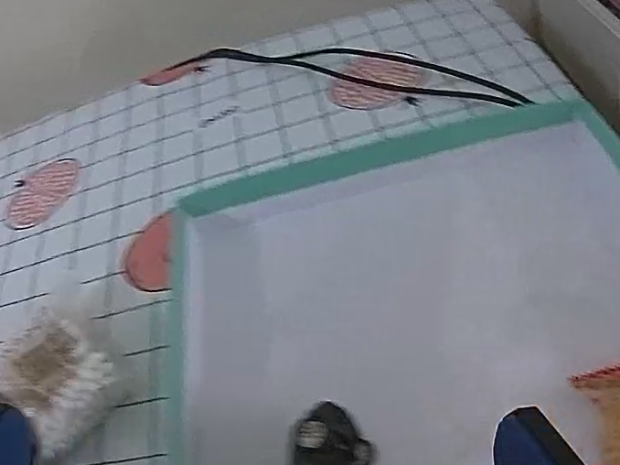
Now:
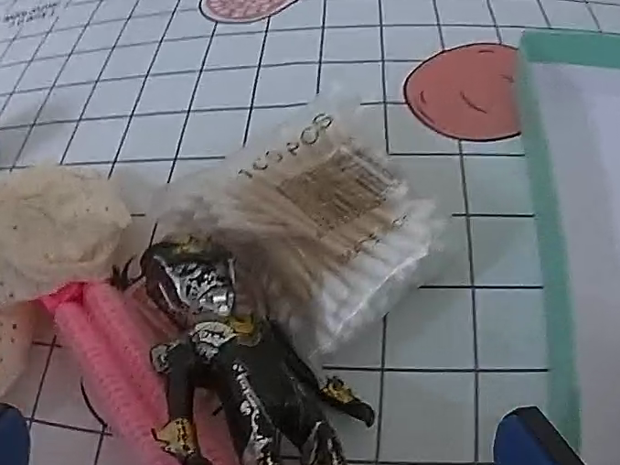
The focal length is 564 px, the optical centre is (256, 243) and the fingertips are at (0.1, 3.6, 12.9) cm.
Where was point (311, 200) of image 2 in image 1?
[33, 367]
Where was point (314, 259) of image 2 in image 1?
[34, 403]
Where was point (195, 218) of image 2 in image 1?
out of view
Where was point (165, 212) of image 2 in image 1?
out of view
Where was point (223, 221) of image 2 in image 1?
out of view
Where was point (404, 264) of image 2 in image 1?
[81, 398]
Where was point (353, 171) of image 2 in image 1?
[56, 343]
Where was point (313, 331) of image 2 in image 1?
[39, 447]
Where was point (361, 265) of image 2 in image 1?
[56, 403]
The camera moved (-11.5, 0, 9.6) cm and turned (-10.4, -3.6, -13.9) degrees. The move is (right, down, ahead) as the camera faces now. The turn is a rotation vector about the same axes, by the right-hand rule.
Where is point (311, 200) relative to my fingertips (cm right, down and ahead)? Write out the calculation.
Match in image 1: (33, 367)
Lens distortion: too large to triangulate
Estimated depth ≈ 16.9 cm
Right of the camera = (x − centre x) × depth ÷ focal length = (311 − 256) × 16.9 ÷ 564 = 1.6 cm
Down from the camera = (y − centre y) × depth ÷ focal length = (200 − 243) × 16.9 ÷ 564 = -1.3 cm
Offset = (right, down, depth) − fingertips = (1.6, -1.3, 16.9) − (0.1, 3.6, 12.9) = (1.5, -4.9, 4.0) cm
Between the fingers? no
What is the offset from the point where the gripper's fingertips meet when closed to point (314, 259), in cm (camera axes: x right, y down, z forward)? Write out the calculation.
Match in image 1: (34, 403)
Lens distortion: too large to triangulate
Estimated depth ≈ 16.0 cm
Right of the camera = (x − centre x) × depth ÷ focal length = (314 − 256) × 16.0 ÷ 564 = 1.6 cm
Down from the camera = (y − centre y) × depth ÷ focal length = (259 − 243) × 16.0 ÷ 564 = 0.5 cm
Offset = (right, down, depth) − fingertips = (1.6, 0.5, 16.0) − (0.1, 3.6, 12.9) = (1.5, -3.1, 3.1) cm
Between the fingers? no
